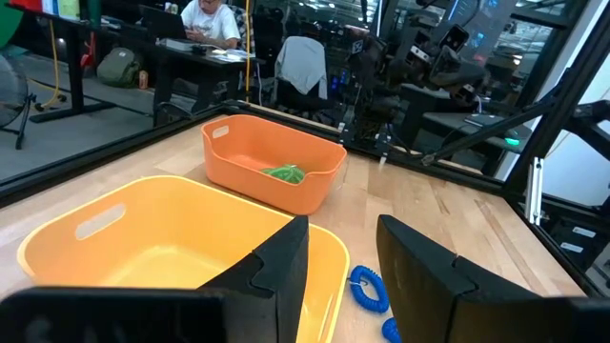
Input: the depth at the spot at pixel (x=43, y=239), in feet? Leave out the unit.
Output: 0.7
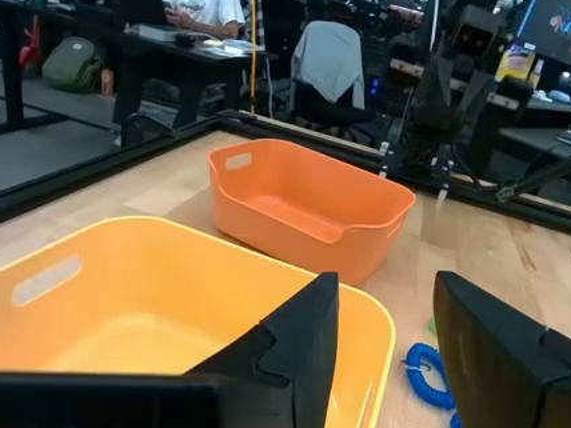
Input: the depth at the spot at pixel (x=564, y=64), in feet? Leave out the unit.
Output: 4.4
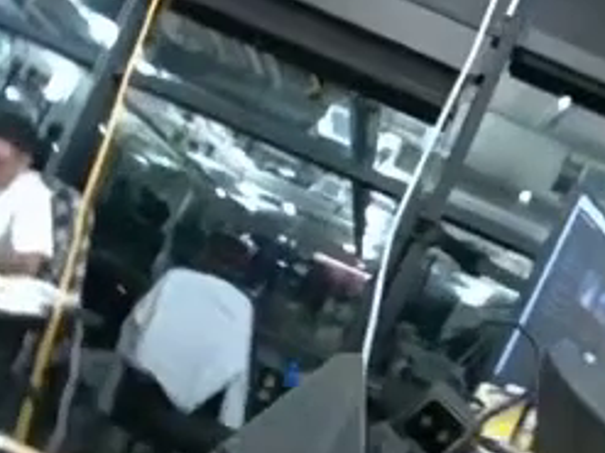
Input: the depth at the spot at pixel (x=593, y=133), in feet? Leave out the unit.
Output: 9.6
